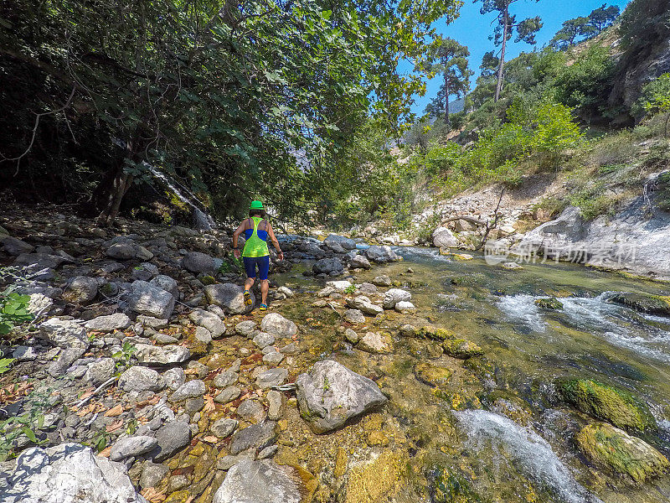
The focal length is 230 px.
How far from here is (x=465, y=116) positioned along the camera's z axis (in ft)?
114

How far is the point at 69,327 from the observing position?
2270 millimetres

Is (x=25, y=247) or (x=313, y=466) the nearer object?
(x=313, y=466)

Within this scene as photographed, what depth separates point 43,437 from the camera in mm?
1558

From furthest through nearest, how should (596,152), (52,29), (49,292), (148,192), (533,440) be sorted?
(596,152) > (148,192) > (52,29) > (49,292) > (533,440)

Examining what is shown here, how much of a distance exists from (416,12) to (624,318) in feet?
23.1

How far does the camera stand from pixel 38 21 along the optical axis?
3123 millimetres

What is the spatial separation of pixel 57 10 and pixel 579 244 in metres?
15.7

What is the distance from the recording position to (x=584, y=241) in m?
9.27

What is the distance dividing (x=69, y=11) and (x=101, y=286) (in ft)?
12.7

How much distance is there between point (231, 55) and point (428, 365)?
5.07 meters

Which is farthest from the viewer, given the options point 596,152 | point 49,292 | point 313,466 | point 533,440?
point 596,152

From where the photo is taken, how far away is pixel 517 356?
3258 mm

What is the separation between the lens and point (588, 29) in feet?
138

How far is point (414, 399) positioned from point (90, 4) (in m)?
6.62

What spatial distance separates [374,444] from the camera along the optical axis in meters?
2.00

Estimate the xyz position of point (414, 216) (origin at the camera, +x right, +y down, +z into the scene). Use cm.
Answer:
(616, -271, 1775)

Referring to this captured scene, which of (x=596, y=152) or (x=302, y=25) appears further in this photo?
(x=596, y=152)

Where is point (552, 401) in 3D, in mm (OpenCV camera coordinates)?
(2422, 1675, 2539)

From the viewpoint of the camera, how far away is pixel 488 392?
265 centimetres

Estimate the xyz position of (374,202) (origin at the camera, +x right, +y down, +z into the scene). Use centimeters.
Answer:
(269, -331, 1541)

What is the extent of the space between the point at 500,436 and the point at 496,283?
5.36 metres

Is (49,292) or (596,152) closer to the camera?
(49,292)
